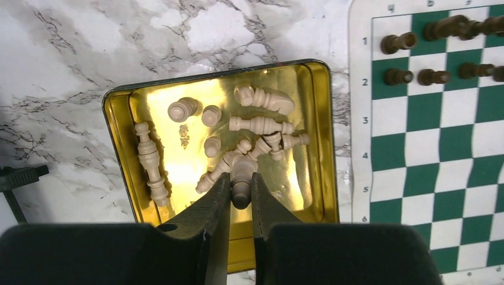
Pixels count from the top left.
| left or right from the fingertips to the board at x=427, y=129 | right |
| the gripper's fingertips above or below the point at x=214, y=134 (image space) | below |
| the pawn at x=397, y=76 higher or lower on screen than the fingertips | higher |
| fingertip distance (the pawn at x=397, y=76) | 17.5 centimetres |
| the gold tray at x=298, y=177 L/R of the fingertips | right |
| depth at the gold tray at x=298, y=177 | 26.3 centimetres |
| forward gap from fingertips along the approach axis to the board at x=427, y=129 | 9.8 centimetres |
